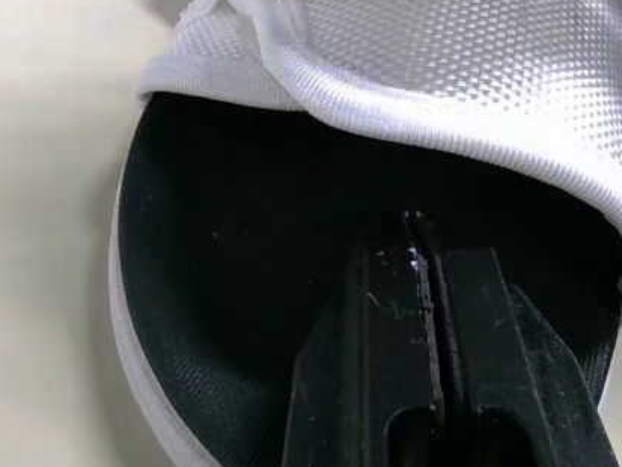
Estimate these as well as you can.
Q: Quick one: depth of the woven strap @ (x=463, y=51), in inches?
A: about 3.1 inches
Q: Give the depth of the spot at (x=68, y=80) relative to the camera. In inches, please.
A: about 5.9 inches
Q: How far is the footbed @ (x=253, y=279) located from the woven strap @ (x=463, y=51), in inches?
A: about 1.9 inches
Q: How far is the spot at (x=571, y=113) away from the spot at (x=134, y=184), in inches?
A: about 2.9 inches
